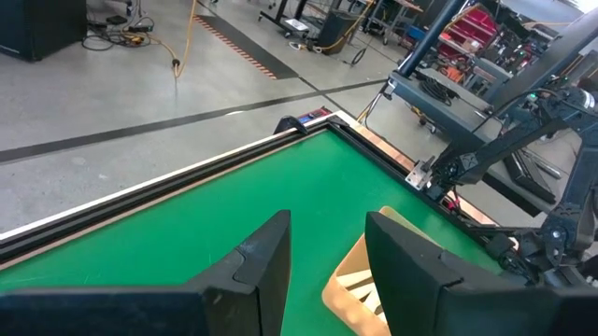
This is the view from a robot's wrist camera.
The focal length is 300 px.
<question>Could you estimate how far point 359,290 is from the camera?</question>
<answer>Roughly 50.8 cm from the viewpoint.</answer>
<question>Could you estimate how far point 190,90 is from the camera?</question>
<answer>Roughly 235.9 cm from the viewpoint.</answer>
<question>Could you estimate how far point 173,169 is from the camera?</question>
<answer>Roughly 168.5 cm from the viewpoint.</answer>
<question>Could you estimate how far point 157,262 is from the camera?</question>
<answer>Roughly 41.8 cm from the viewpoint.</answer>
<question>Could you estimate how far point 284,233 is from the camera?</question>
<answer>Roughly 8.6 cm from the viewpoint.</answer>
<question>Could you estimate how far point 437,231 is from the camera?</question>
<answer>Roughly 75.0 cm from the viewpoint.</answer>
